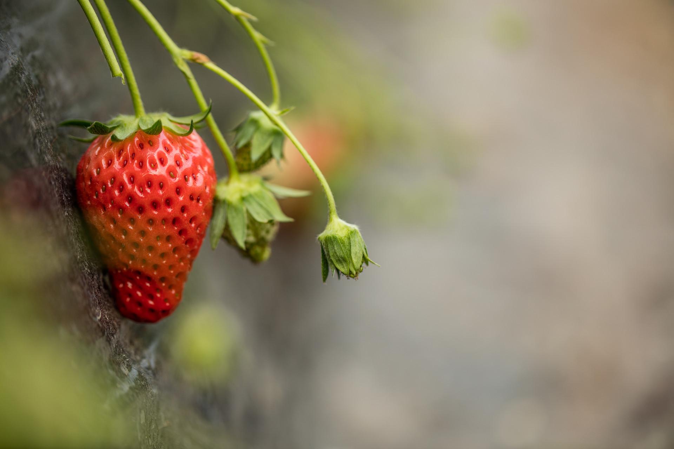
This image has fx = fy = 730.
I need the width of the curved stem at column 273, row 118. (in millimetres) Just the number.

2

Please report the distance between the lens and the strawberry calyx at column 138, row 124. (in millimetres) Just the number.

164

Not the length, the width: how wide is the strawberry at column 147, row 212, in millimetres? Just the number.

30

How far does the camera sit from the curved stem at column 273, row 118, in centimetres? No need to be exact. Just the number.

17

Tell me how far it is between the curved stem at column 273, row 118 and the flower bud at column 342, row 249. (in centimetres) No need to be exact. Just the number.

3

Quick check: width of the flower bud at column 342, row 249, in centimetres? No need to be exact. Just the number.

1

